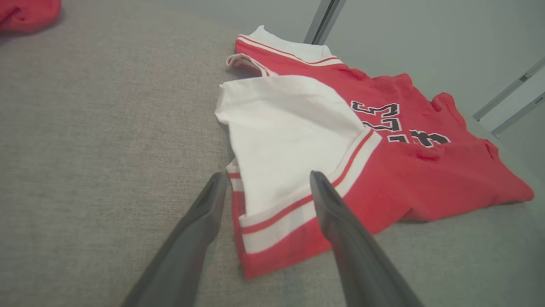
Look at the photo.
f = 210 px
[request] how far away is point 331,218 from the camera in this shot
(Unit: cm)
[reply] 7.7
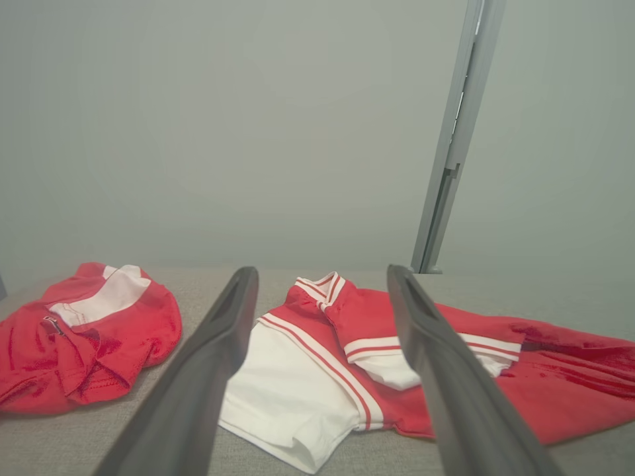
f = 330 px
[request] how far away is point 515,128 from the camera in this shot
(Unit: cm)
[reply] 66.0
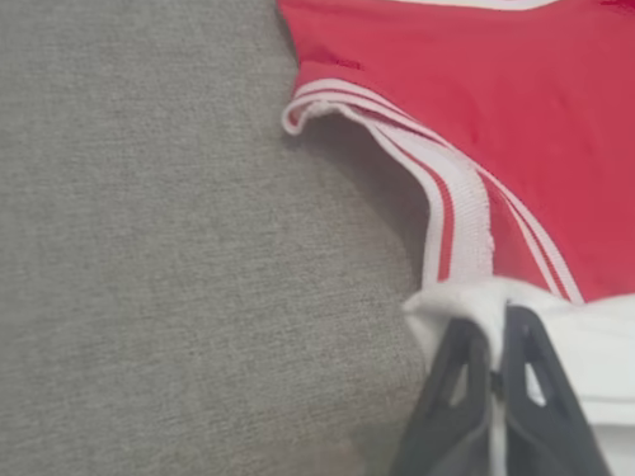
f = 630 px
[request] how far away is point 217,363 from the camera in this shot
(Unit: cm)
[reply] 16.2
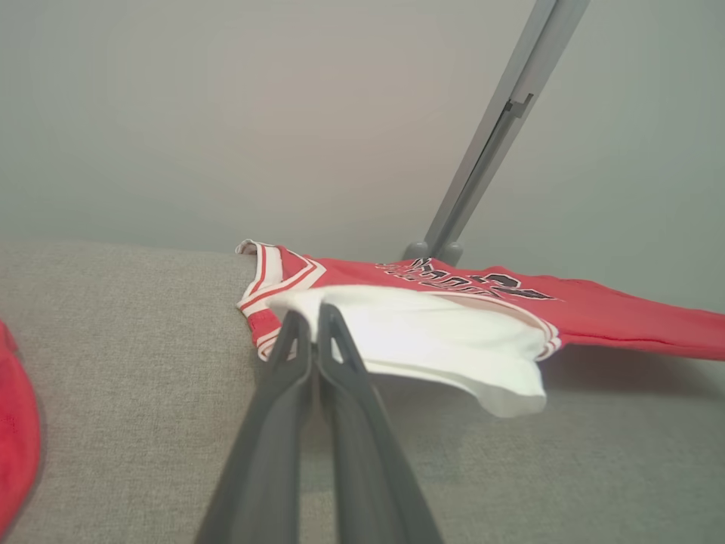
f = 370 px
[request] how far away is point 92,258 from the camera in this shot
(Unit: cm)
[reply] 25.6
